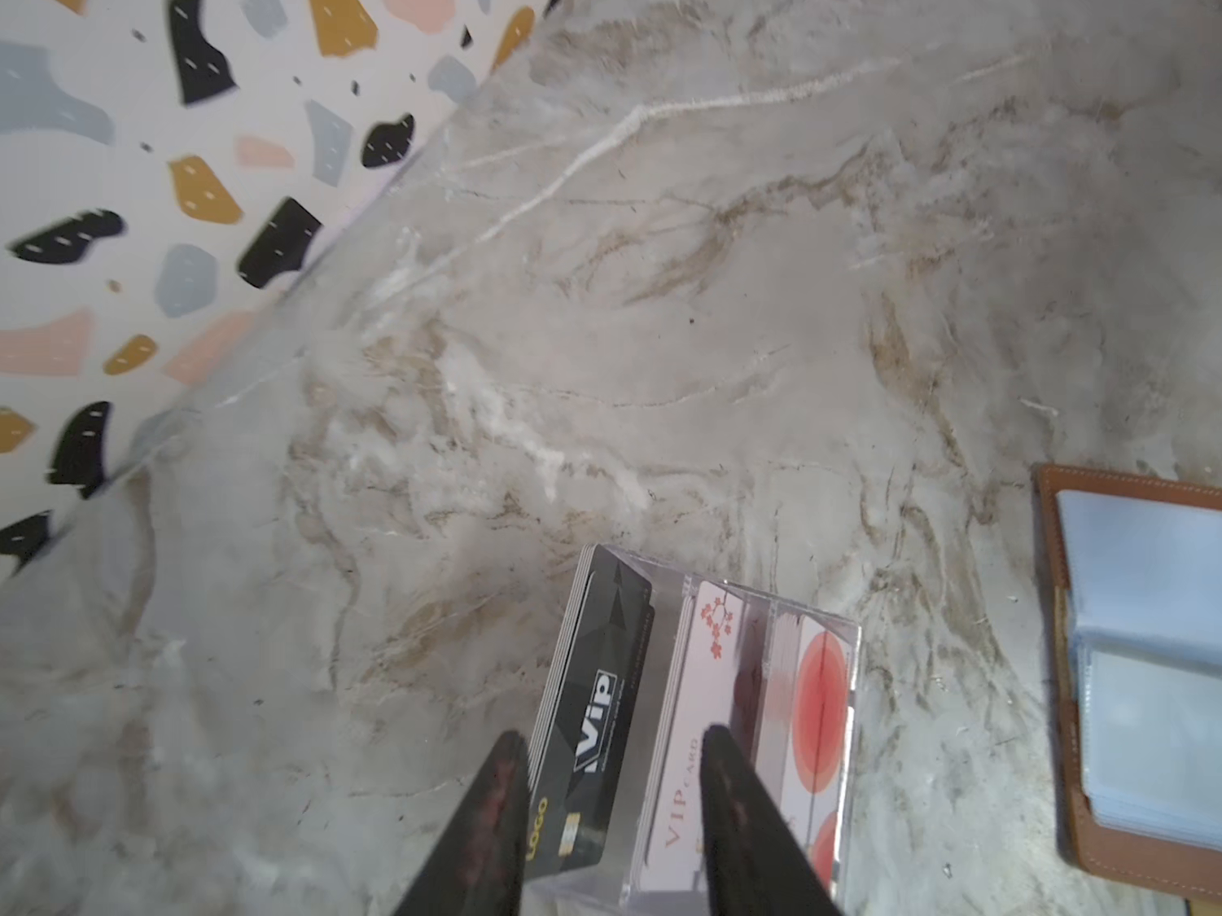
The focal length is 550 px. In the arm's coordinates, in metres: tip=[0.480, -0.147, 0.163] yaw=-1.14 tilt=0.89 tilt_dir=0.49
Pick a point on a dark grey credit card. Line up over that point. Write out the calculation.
Dark grey credit card: at (588, 730)
Spot straight below the gripper: (632, 746)
Gap right in the picture ≈ -0.014 m
Gap up in the picture ≈ 0.005 m
Picture right, in the arm's axes = (cos(yaw), sin(yaw)) = (cos(-1.14), sin(-1.14)) = (0.418, -0.909)
Picture up, in the arm's axes = (-sin(yaw), cos(yaw)) = (0.909, 0.418)
Move = gap right × picture right + gap up × picture up = -0.014 × (0.418, -0.909) + 0.005 × (0.909, 0.418) = (-0.001, 0.015) m
Target = tip + move = (0.480, -0.147) + (-0.001, 0.015) = (0.479, -0.132) m
Distance to move = √((-0.001)² + 0.015²) = 0.015 m
Lined up before moving (within 0.02 m)? 0.015 < 0.02, so yes
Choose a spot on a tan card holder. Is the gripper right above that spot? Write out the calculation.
Tan card holder: at (1169, 866)
Spot straight below the gripper: (632, 746)
Gap right in the picture ≈ 0.199 m
Gap up in the picture ≈ -0.041 m
Picture right, in the arm's axes = (cos(yaw), sin(yaw)) = (cos(-1.14), sin(-1.14)) = (0.418, -0.909)
Picture up, in the arm's axes = (-sin(yaw), cos(yaw)) = (0.909, 0.418)
Move = gap right × picture right + gap up × picture up = 0.199 × (0.418, -0.909) + (-0.041) × (0.909, 0.418) = (0.046, -0.198) m
Target = tip + move = (0.480, -0.147) + (0.046, -0.198) = (0.526, -0.345) m
Distance to move = √(0.046² + (-0.198)²) = 0.203 m
Lined up (within 0.02 m)? 0.203 ≥ 0.02, so no
